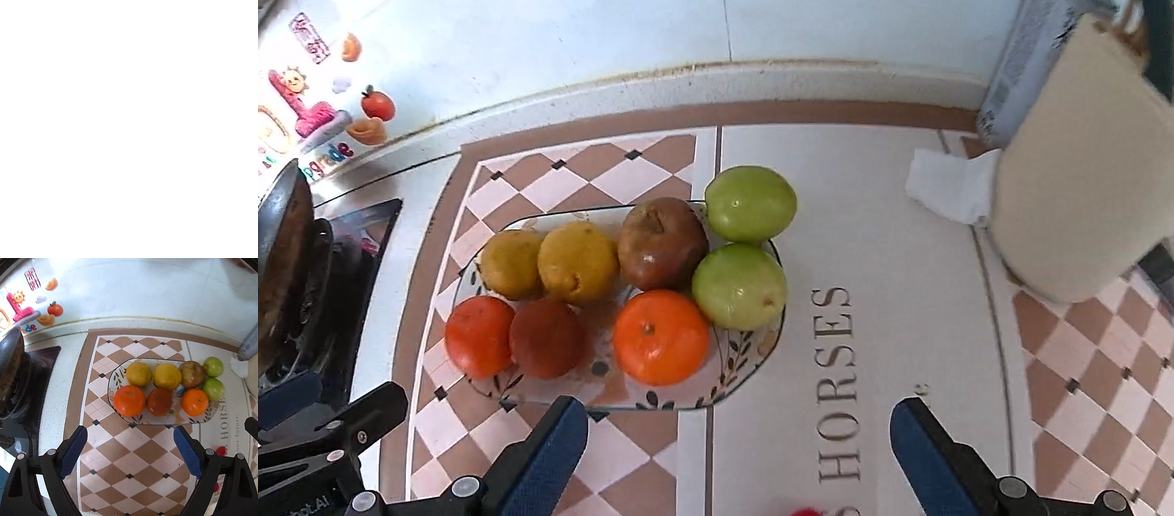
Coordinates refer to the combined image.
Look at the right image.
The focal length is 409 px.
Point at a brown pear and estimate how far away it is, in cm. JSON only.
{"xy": [663, 243], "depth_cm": 25.7}
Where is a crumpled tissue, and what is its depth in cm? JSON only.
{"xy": [952, 187], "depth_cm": 32.1}
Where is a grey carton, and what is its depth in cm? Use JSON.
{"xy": [1038, 38], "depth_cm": 22.0}
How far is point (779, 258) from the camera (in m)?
0.316
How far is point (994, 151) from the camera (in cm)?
29.5
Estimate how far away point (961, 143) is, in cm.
35.5
